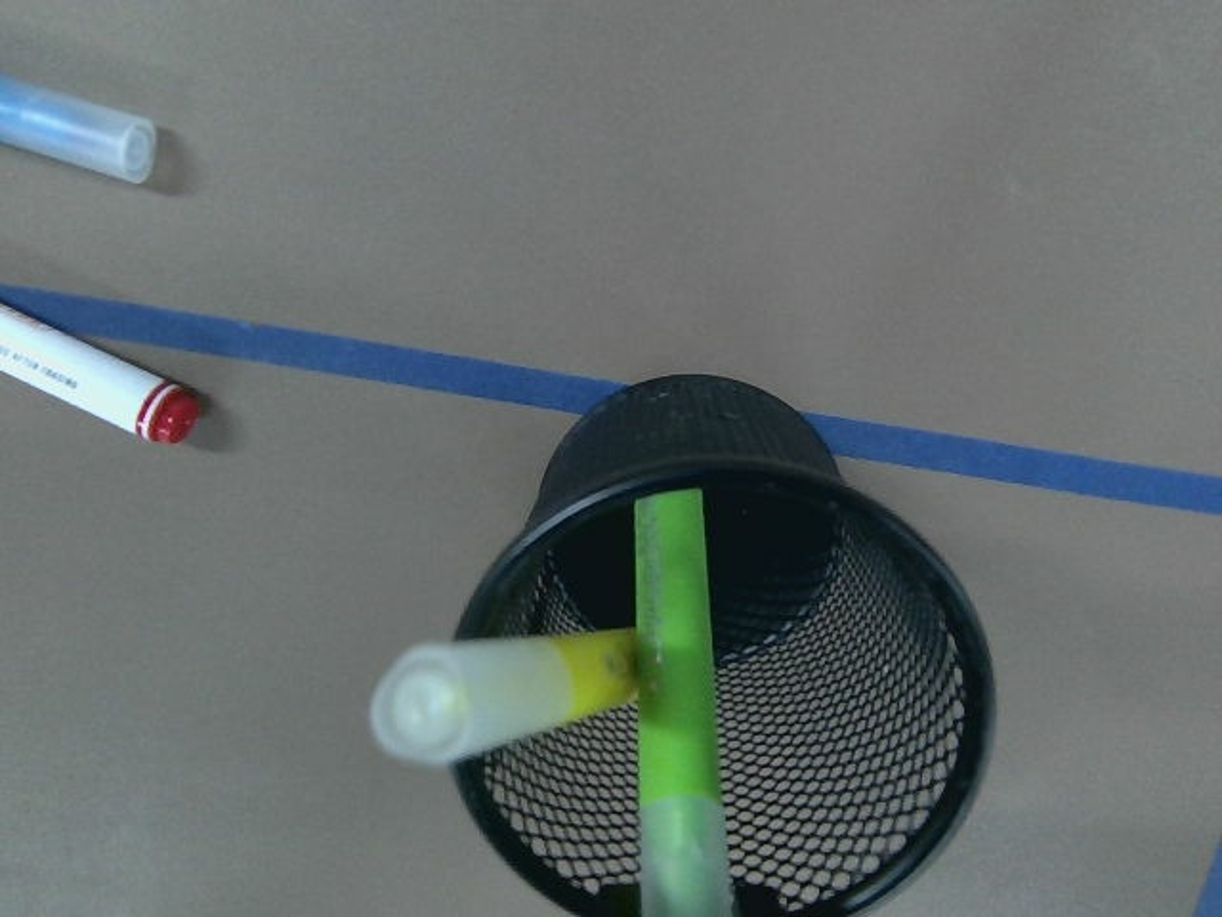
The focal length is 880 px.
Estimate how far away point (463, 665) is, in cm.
12.6
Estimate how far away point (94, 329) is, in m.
0.229
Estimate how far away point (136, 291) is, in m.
0.226
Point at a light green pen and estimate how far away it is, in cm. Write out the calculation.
Location: (684, 858)
Edge pixels: (641, 707), (715, 702)
Size in the image = √((715 - 641)² + (707 - 702)²) = 74 px
Actual size ≈ 1.3 cm
Depth = focal length × actual size / size in the image = 880 × 1.3 / 74 = 15.5 cm
